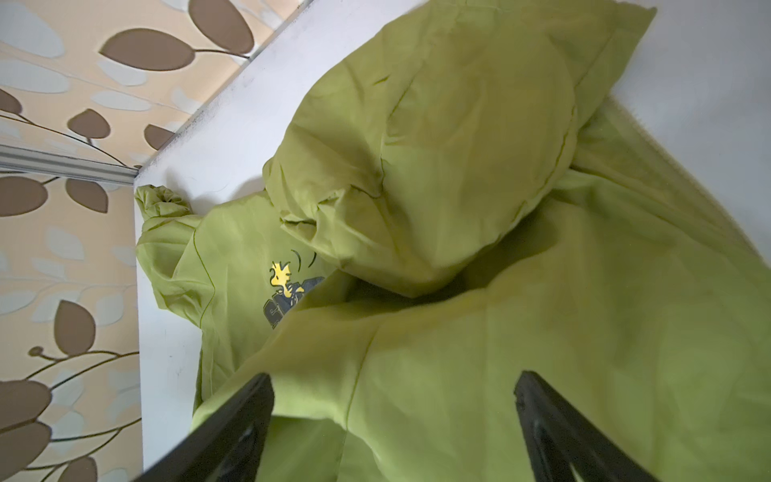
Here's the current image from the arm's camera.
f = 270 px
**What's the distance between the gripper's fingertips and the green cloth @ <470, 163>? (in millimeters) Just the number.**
114

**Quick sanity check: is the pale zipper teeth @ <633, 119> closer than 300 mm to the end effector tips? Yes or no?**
yes

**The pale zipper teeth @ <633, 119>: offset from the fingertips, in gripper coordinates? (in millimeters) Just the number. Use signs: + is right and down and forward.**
[147, -72, 114]

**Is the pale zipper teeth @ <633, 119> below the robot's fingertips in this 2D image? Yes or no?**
no

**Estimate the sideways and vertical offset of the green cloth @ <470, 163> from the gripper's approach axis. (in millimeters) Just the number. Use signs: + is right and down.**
[44, -53]

